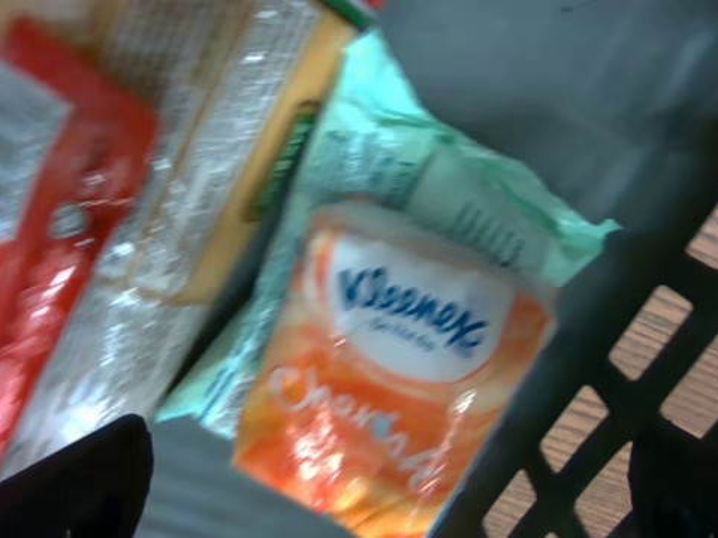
Weighing the surface at x=202, y=464 against the surface at x=166, y=190 for camera distance, the nearer is the surface at x=166, y=190.
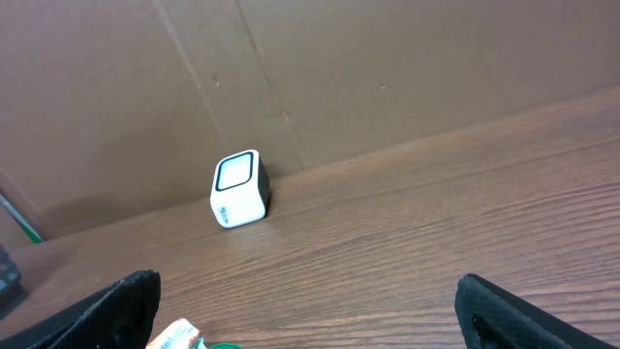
Weighing the surface at x=383, y=214 against the surface at x=342, y=32 for camera distance, the nearer is the surface at x=383, y=214.
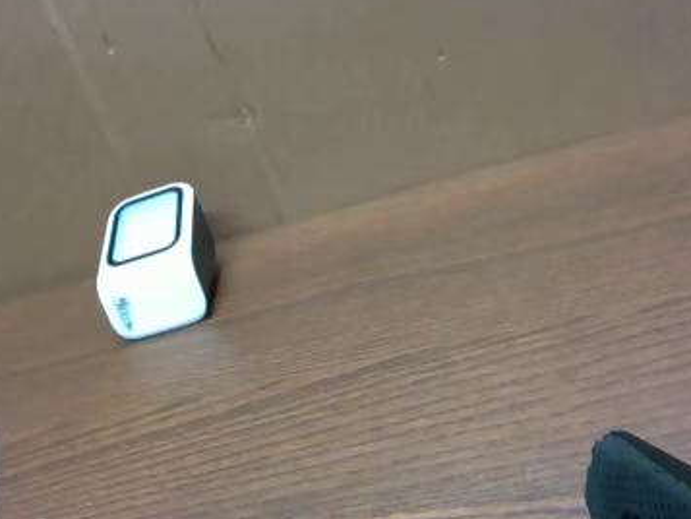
Weighing the surface at x=579, y=392 against the surface at x=177, y=146 for camera distance, the nearer is the surface at x=579, y=392.
